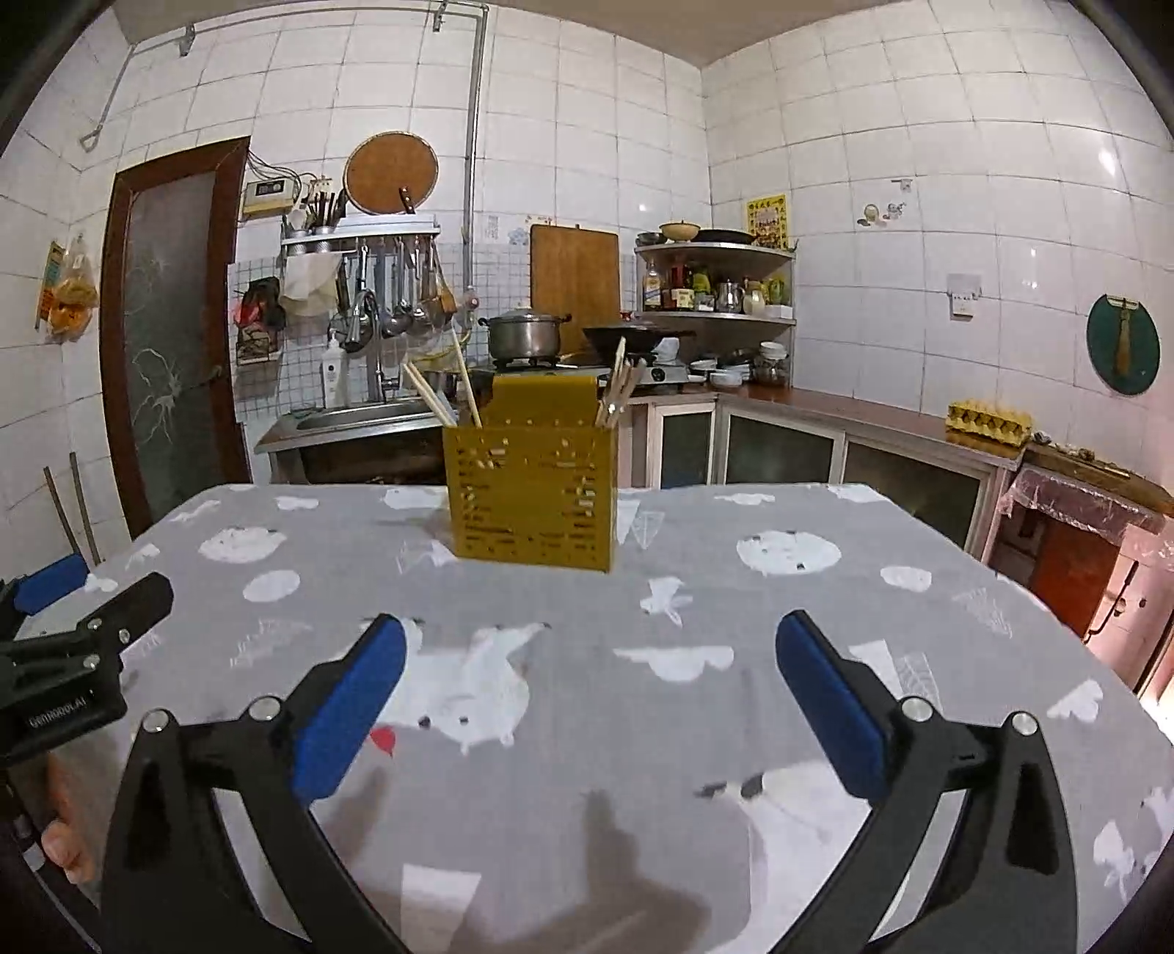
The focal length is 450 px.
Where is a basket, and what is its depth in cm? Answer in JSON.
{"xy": [532, 494], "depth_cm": 39.2}
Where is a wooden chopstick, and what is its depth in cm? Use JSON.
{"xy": [422, 385], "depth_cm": 36.5}
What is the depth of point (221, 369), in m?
1.210
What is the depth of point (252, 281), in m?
1.161
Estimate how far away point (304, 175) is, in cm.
113.0
